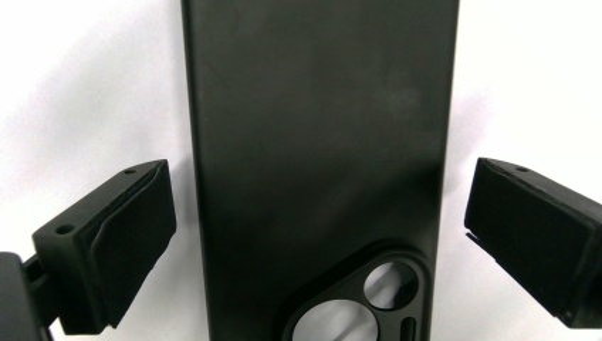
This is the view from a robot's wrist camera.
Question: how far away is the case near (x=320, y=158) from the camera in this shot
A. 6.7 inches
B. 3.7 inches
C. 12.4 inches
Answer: B

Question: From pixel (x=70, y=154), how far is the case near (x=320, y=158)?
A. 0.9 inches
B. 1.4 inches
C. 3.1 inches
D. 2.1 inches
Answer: C

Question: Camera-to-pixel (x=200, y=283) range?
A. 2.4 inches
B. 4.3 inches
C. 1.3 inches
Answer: B

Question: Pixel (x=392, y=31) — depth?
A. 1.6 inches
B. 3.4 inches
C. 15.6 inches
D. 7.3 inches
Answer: B

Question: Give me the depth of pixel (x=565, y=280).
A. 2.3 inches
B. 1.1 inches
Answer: A

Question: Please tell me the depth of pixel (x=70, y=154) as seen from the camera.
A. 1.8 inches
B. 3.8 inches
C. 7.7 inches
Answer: B

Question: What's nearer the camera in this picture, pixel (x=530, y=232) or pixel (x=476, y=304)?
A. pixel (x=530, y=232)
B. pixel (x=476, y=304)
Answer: A

